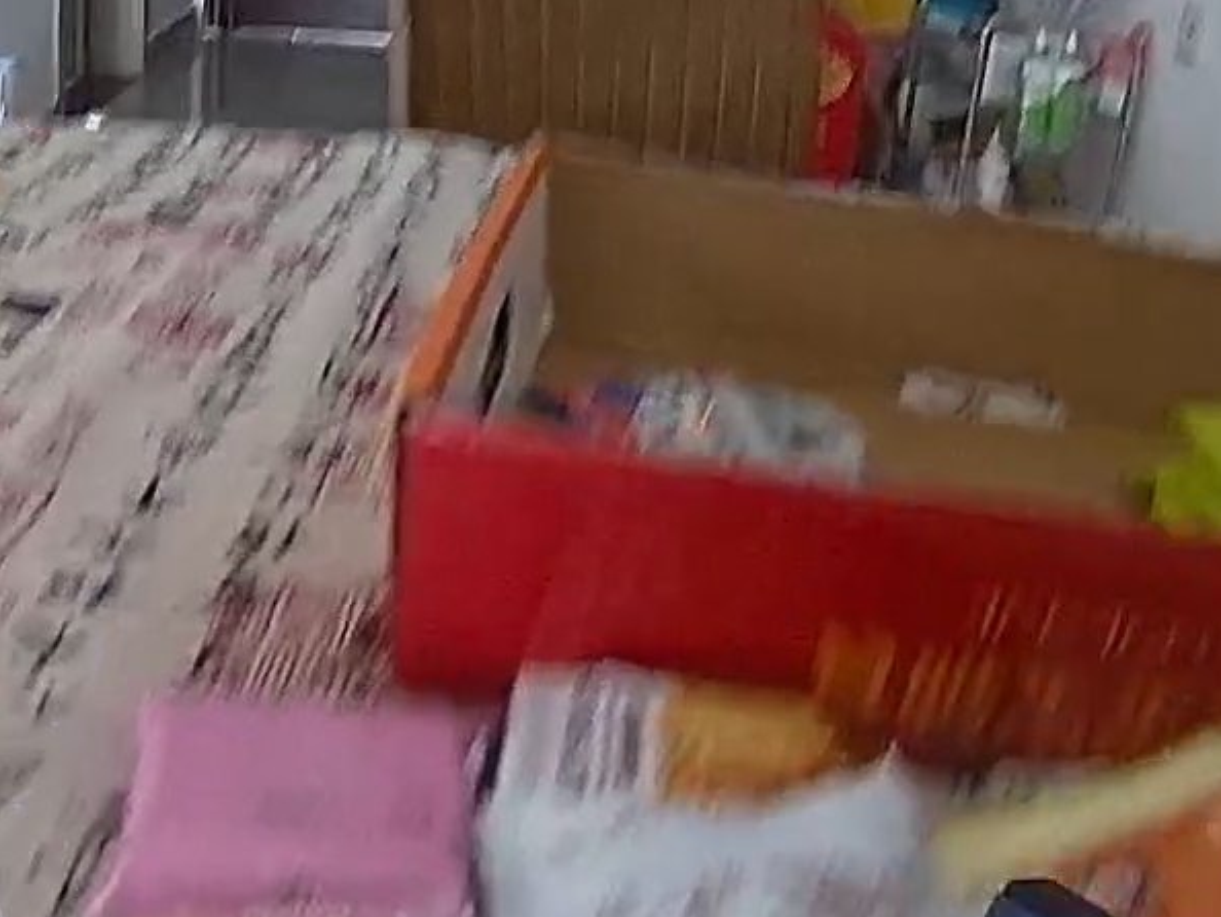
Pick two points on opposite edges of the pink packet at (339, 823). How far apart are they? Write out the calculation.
Real size ≈ 5.9 cm
Edges: (125, 812), (470, 830)
Size in the image = √((470 − 125)² + (830 − 812)²) = 345 px
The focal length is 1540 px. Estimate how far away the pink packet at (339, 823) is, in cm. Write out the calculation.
Distance = focal length × real size / size in the image = 1540 × 5.9 / 345 = 26.3 cm
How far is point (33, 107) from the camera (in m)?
3.22
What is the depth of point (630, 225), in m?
0.49
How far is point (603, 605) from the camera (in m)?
0.30
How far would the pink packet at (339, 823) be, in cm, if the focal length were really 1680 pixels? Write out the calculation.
Distance = focal length × real size / size in the image = 1680 × 5.9 / 345 = 28.7 cm
